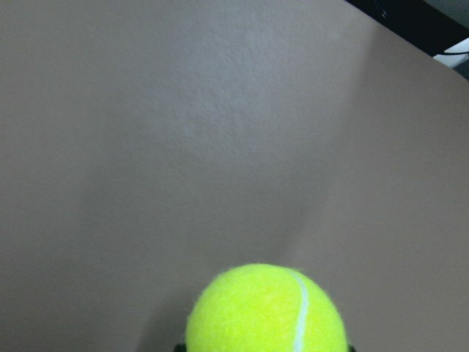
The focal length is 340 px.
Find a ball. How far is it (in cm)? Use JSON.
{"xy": [259, 307], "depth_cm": 12.7}
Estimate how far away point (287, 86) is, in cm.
27.3
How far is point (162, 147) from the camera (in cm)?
24.6
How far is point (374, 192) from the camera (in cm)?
27.1
